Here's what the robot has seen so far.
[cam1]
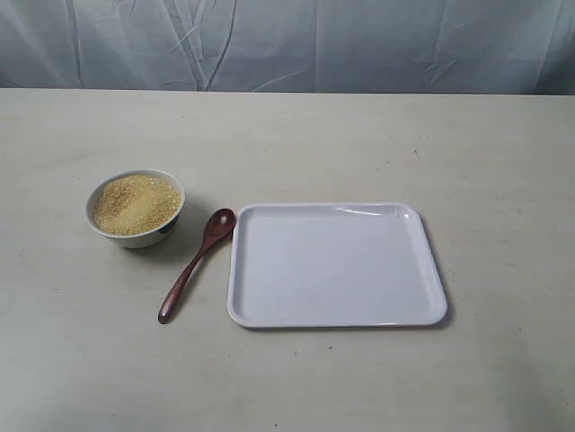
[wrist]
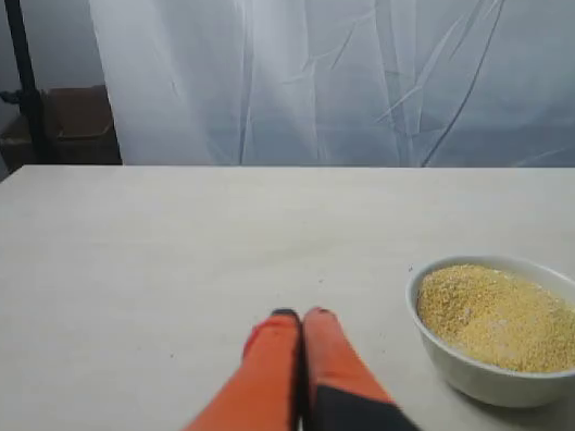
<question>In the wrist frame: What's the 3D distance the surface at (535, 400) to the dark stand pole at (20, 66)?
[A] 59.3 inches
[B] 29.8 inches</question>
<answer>[B]</answer>
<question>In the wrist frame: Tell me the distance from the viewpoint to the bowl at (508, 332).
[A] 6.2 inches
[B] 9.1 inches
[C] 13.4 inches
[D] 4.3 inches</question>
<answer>[C]</answer>
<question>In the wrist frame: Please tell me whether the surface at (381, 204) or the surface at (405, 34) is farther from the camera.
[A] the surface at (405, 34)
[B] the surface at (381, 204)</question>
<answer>[A]</answer>
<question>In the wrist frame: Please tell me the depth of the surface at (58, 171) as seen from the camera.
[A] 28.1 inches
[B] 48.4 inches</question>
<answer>[A]</answer>
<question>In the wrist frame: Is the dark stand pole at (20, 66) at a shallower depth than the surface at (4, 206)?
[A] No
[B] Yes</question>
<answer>[A]</answer>
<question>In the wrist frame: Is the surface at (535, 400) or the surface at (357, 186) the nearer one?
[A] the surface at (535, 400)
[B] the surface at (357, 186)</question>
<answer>[A]</answer>
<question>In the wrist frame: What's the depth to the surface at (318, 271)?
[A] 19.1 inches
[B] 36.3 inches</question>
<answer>[A]</answer>
